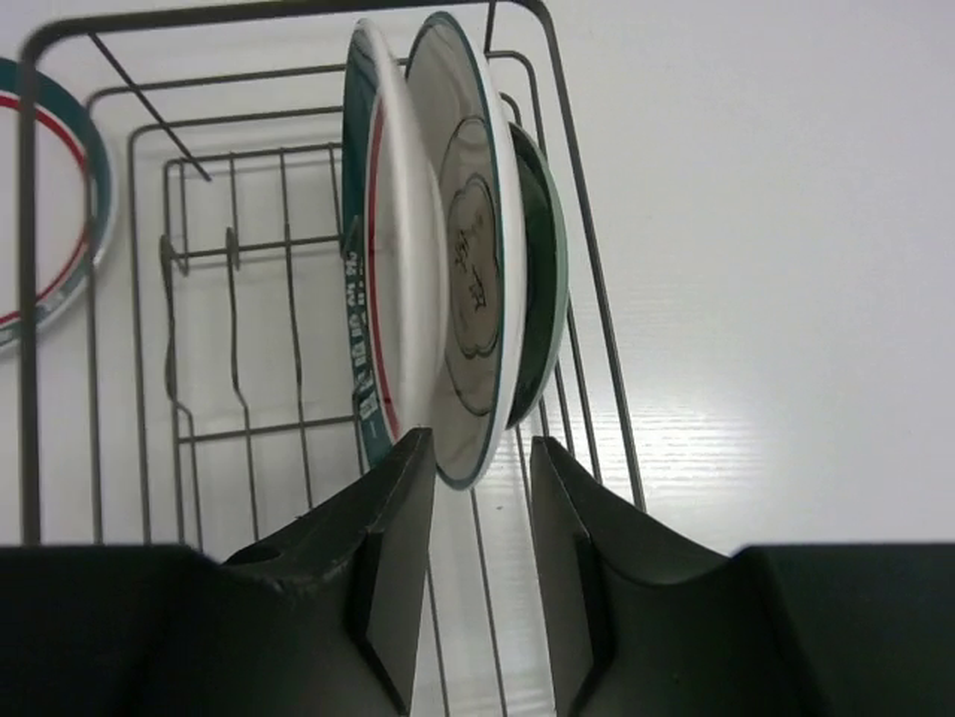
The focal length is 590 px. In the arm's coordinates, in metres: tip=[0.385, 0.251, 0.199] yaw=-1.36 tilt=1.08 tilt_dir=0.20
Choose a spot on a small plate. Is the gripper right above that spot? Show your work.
Small plate: pixel (545, 230)
Spot straight below the gripper: (477, 481)
Gap right in the picture ≈ 0.028 m
Gap up in the picture ≈ 0.091 m
Picture right, in the arm's axes = (cos(yaw), sin(yaw)) = (cos(-1.36), sin(-1.36)) = (0.209, -0.978)
Picture up, in the arm's axes = (-sin(yaw), cos(yaw)) = (0.978, 0.209)
Move = gap right × picture right + gap up × picture up = 0.028 × (0.209, -0.978) + 0.091 × (0.978, 0.209) = (0.095, -0.008) m
Goal = tip + move = (0.385, 0.251) + (0.095, -0.008) = (0.480, 0.243) m
Length of the move = √(0.095² + (-0.008)²) = 0.095 m
Lined up (within 0.02 m)? 0.095 ≥ 0.02, so no
